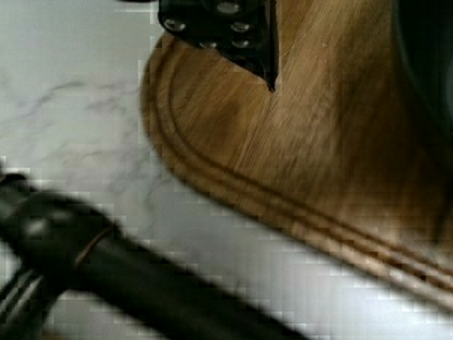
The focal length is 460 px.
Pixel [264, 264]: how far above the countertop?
0.0 in
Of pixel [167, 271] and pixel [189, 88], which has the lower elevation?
Pixel [189, 88]
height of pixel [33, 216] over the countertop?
3.4 in
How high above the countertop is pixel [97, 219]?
3.2 in
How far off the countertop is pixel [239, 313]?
3.2 in
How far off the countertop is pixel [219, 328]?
3.3 in
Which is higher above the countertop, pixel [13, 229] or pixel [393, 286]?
Pixel [13, 229]
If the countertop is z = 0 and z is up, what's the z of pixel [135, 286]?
3.4 in
